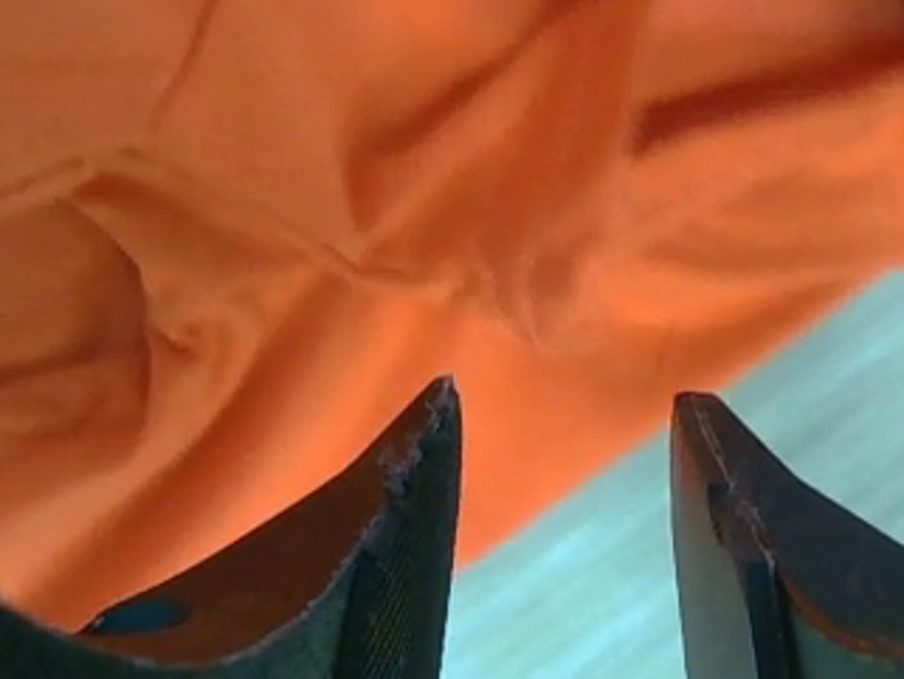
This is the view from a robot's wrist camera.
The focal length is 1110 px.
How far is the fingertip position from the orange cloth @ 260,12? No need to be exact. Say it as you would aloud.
Three inches
